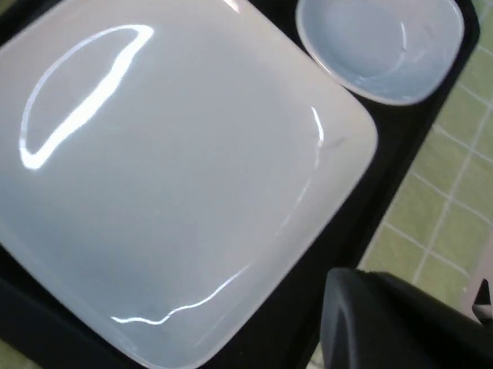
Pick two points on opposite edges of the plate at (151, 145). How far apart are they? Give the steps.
Physical size ≈ 23.8 cm
Edges: (21, 31), (287, 272)
Size in pixels = √((287 − 21)² + (272 − 31)²) = 359 px
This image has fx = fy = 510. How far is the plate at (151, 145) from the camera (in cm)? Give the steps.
Distance from the camera = focal length × physical size ÷ size in pixels = 510 × 23.8 ÷ 359 = 33.8 cm
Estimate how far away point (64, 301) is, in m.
0.302
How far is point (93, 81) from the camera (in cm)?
35.2
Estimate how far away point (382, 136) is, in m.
0.382
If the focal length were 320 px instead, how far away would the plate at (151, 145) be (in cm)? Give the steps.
Distance from the camera = focal length × physical size ÷ size in pixels = 320 × 23.8 ÷ 359 = 21.2 cm
